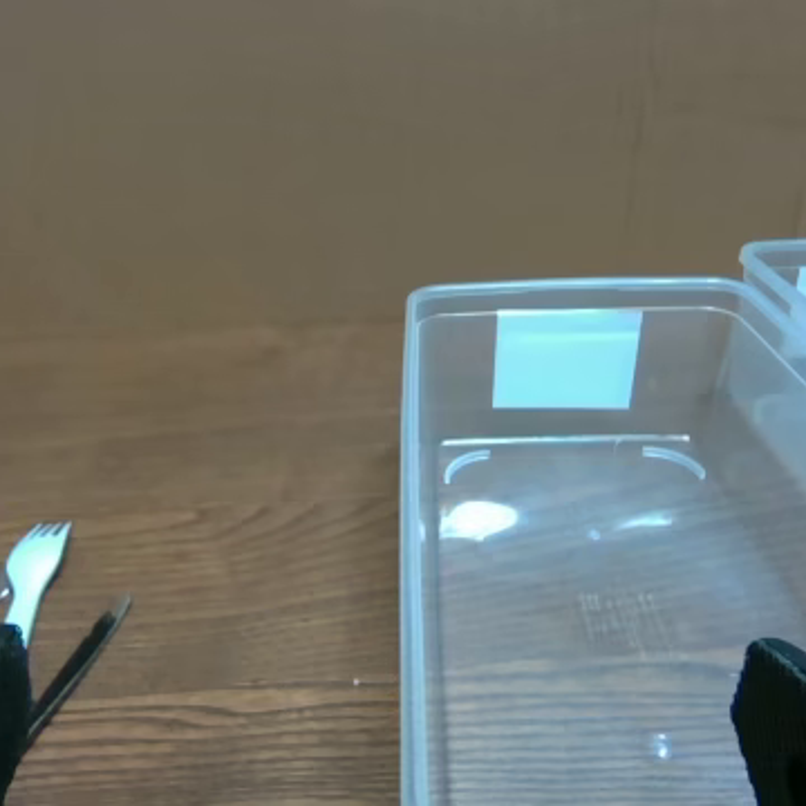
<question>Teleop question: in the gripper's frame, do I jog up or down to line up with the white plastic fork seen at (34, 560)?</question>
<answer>down</answer>
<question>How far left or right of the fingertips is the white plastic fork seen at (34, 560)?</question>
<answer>left by 175 mm</answer>
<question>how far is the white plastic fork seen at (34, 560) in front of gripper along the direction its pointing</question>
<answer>217 mm</answer>
